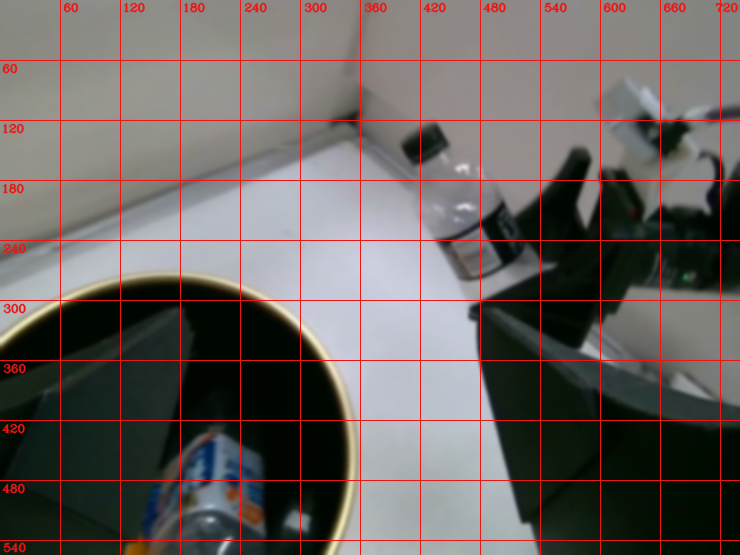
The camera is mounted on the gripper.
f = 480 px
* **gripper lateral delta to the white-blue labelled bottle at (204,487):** 0.09 m left
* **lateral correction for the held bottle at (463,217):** right
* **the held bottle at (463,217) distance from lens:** 0.33 m
